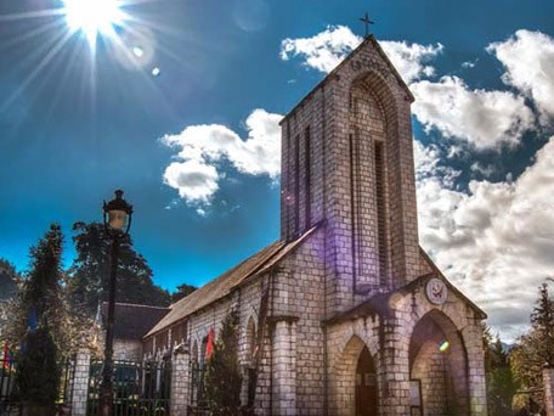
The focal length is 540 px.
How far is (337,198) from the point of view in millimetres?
22427

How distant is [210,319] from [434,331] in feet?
38.8

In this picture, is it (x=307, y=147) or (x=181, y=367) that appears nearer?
(x=181, y=367)

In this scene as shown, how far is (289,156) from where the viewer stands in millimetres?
27143

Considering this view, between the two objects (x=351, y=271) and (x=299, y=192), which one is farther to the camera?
(x=299, y=192)

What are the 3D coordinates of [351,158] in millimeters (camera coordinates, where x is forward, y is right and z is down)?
(23901, 3231, -2134)

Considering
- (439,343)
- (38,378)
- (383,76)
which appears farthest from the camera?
(383,76)

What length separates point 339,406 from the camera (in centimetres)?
1949

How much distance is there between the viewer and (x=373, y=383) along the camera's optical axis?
21268 millimetres

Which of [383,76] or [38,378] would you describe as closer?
[38,378]

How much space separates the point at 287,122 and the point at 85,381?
634 inches

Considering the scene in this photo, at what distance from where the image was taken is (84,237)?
64.9 meters

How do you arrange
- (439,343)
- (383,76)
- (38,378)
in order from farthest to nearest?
1. (383,76)
2. (439,343)
3. (38,378)

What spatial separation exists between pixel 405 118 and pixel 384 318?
11009mm

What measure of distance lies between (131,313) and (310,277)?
31.8 meters

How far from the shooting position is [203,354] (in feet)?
94.9

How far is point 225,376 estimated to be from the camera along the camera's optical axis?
19.1 metres

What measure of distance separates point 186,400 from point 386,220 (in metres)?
11.3

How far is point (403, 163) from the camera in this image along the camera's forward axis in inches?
956

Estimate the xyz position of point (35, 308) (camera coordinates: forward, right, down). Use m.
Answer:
(27.66, -12.62, 5.25)

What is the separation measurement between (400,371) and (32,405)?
11.5 meters

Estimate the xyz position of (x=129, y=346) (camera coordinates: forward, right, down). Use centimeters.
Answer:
(4615, -1276, 1193)

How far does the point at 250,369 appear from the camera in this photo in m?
19.9
